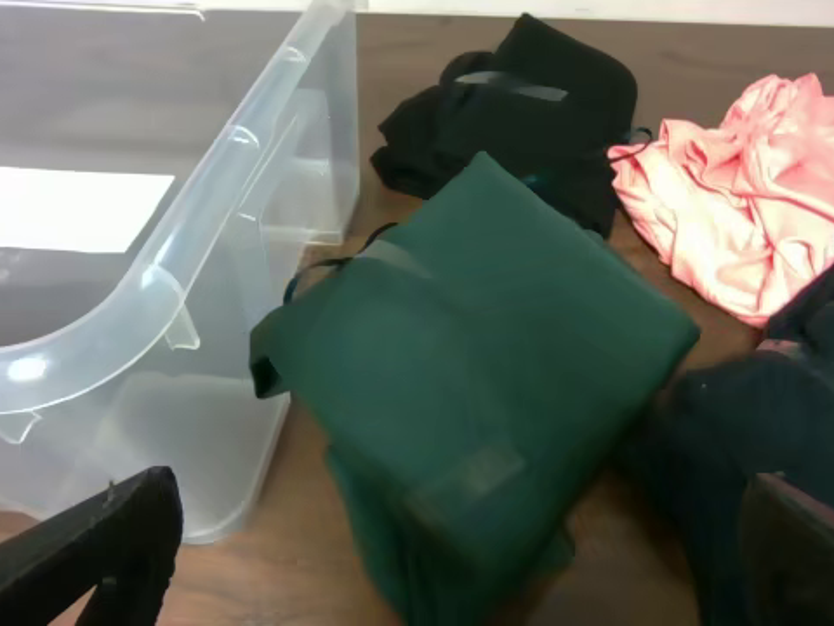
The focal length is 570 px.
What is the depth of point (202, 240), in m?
0.13
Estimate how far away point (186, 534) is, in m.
0.20
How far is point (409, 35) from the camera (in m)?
0.52
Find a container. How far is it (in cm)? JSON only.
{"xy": [79, 383], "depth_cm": 10.9}
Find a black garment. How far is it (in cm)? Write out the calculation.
Pixel: (542, 115)
Edges: (417, 94), (627, 138)
Apparent size = sqrt((627 - 417)^2 + (138 - 94)^2) = 215 px
Real size: about 13.6 cm
Distance from the camera = focal length * real size / apparent size = 570 * 13.6 / 215 = 36.1 cm
